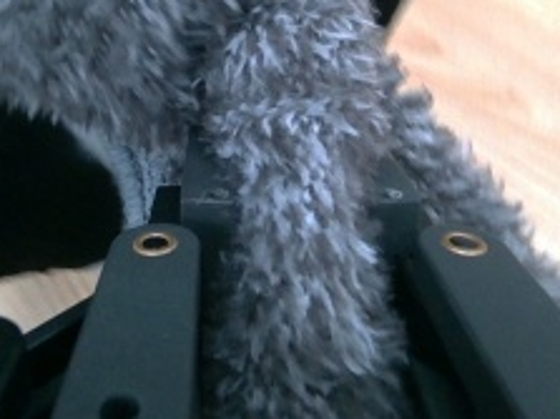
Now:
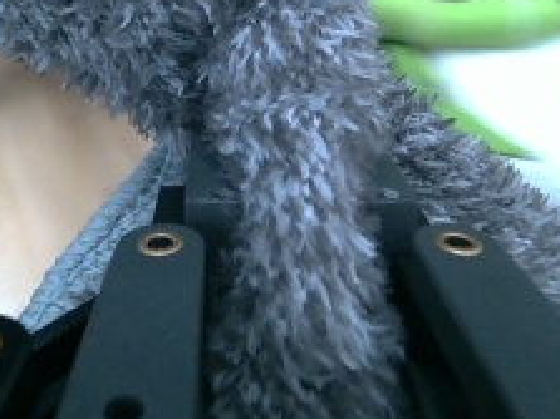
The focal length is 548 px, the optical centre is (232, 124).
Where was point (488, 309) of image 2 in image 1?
on the gripper
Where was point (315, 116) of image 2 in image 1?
moved
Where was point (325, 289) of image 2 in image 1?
moved
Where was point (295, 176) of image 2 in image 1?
moved
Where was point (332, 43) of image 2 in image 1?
moved
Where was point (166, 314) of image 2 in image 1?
on the gripper
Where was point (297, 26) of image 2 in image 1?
moved
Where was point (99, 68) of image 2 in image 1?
moved
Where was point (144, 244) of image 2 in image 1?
on the gripper
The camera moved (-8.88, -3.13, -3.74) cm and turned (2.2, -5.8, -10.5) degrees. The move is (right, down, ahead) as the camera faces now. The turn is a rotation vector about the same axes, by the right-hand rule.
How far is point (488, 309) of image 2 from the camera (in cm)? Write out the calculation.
Same point in image 1: it moves with the camera, so can't triangulate
Estimated depth ≈ 6.0 cm
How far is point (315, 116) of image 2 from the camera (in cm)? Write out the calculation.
Same point in image 1: it moved, so can't triangulate
Estimated depth ≈ 8.1 cm
